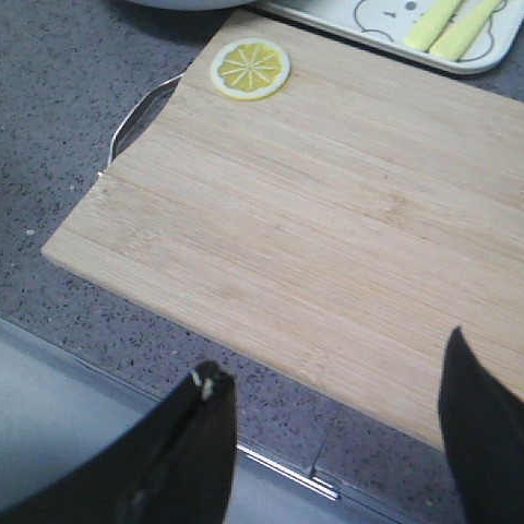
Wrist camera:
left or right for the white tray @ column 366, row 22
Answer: right
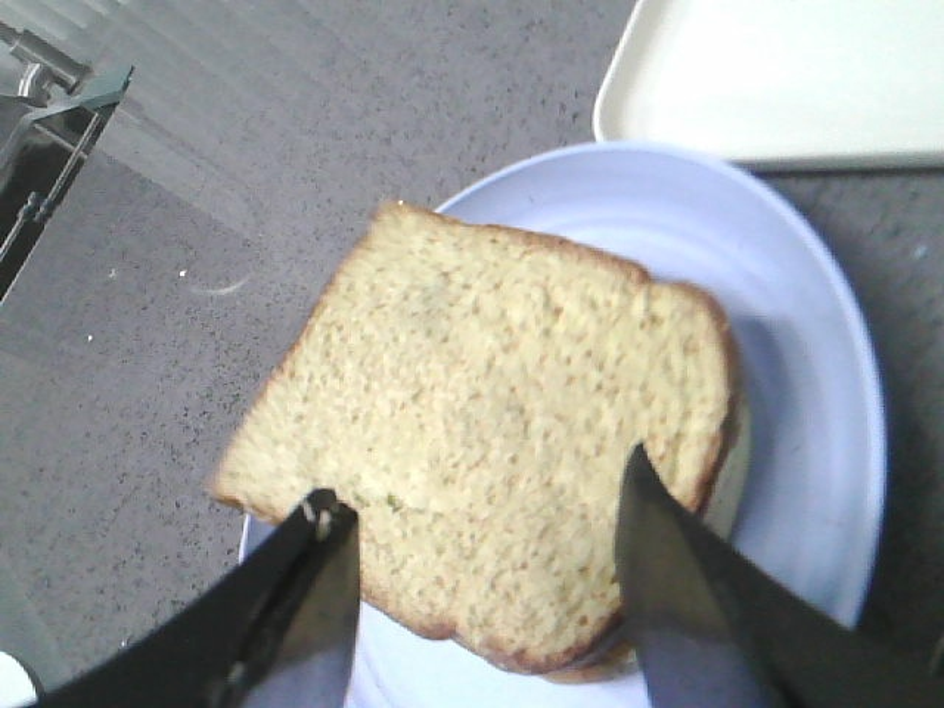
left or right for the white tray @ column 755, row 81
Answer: right
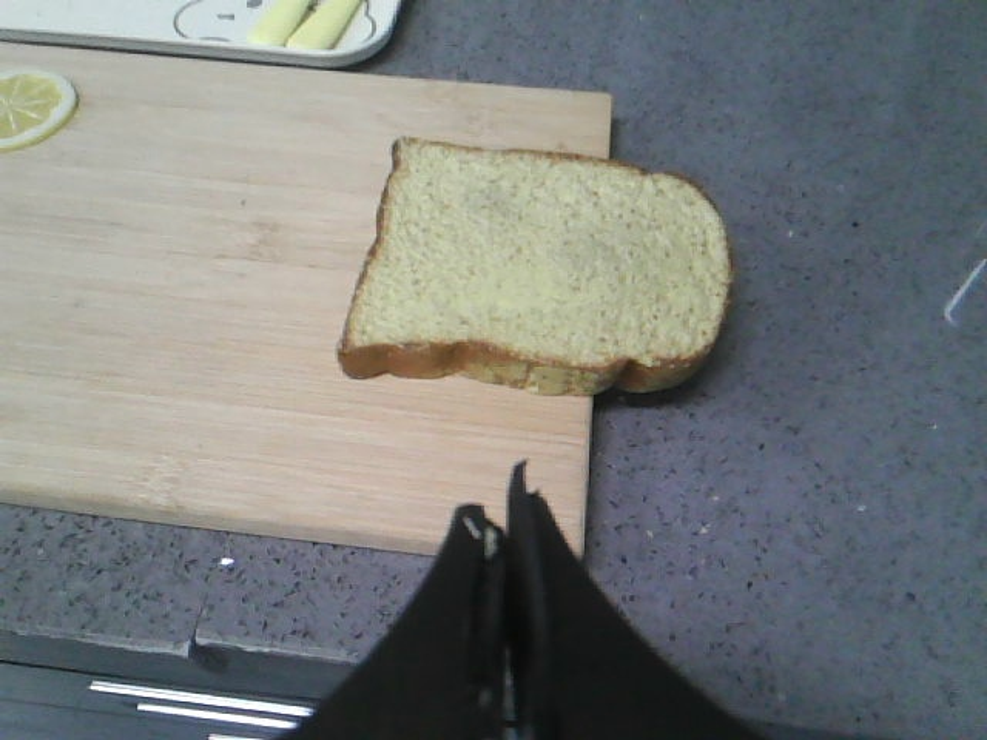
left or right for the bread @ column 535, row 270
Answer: right
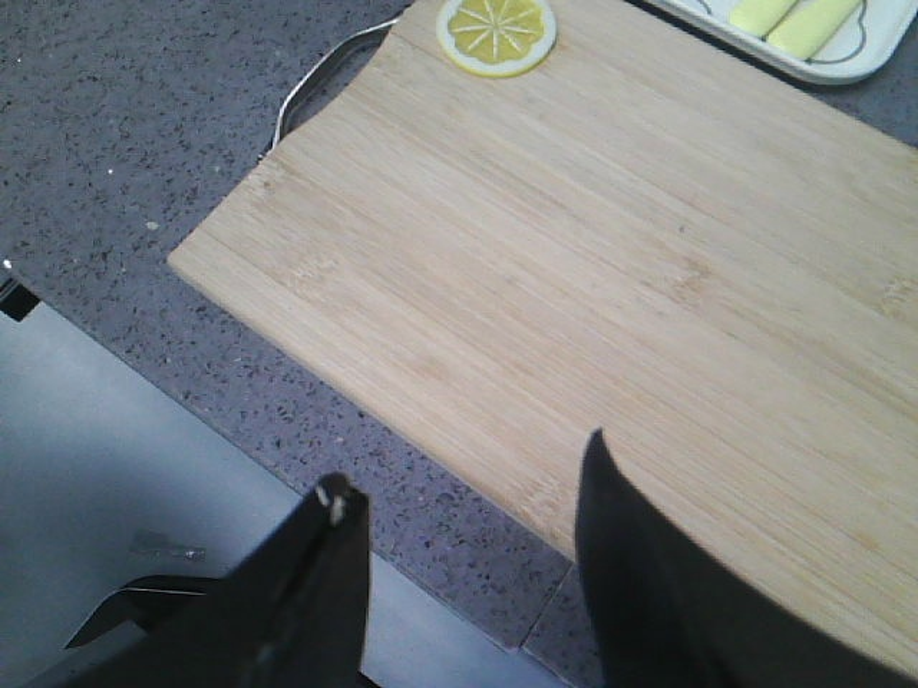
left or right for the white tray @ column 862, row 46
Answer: right
